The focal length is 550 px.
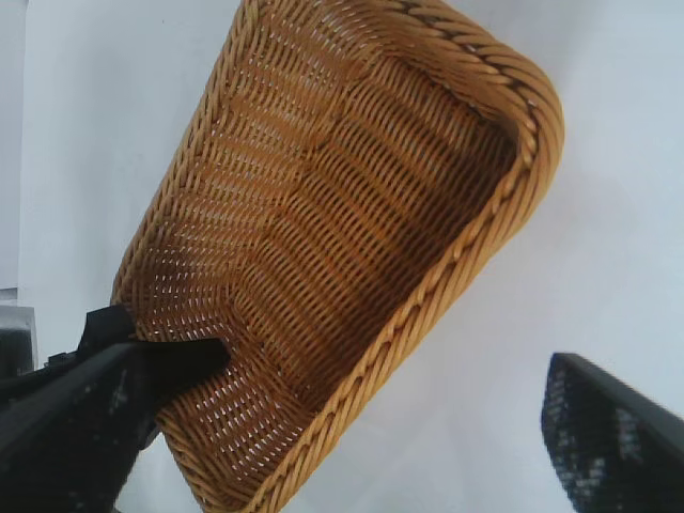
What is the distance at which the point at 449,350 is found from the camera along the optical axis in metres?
0.303

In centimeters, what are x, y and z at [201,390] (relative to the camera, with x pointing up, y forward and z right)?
(-8.7, 34.3, -9.2)

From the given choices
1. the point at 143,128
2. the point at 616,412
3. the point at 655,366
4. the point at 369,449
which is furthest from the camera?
the point at 143,128

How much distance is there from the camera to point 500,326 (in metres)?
0.285

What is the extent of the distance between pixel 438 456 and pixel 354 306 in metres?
0.098

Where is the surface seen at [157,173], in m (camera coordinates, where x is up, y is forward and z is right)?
(0.069, 0.477, -0.166)

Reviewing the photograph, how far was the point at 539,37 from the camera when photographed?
0.272 metres

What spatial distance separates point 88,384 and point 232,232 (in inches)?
10.94

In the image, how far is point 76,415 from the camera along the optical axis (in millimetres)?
92

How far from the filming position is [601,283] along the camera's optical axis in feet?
0.843

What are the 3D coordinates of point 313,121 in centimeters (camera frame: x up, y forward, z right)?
(8.2, 33.9, -2.1)

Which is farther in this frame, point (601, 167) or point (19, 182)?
point (19, 182)

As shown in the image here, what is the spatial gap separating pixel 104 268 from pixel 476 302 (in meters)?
0.395

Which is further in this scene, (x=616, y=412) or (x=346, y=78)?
(x=346, y=78)

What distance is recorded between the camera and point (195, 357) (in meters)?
0.341

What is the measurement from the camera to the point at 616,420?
0.094 meters

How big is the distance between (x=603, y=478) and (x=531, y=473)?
0.202 meters

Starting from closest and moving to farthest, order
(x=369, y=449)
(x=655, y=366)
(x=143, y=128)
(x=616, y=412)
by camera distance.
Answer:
1. (x=616, y=412)
2. (x=655, y=366)
3. (x=369, y=449)
4. (x=143, y=128)

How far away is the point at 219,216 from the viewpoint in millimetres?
356

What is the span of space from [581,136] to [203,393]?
26.0 cm

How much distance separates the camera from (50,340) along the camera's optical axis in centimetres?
61.1

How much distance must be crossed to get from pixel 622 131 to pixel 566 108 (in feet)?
0.091

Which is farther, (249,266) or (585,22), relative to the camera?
(249,266)
